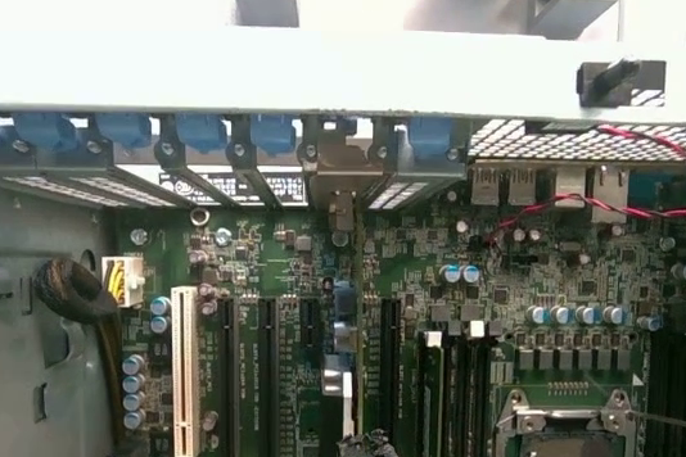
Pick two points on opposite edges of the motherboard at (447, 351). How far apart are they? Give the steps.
Real size ≈ 27.3 cm
Opposite edges: (124, 337), (649, 361)
Size in the image = √((649 - 124)² + (361 - 337)²) = 526 px
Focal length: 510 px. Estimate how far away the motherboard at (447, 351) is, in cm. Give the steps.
Depth = focal length · real size / size in the image = 510 · 27.3 / 526 = 26.5 cm
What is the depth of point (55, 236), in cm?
20.6
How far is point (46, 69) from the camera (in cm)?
10.1
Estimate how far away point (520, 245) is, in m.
0.257
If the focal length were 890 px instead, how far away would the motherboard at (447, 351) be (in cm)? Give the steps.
Depth = focal length · real size / size in the image = 890 · 27.3 / 526 = 46.2 cm
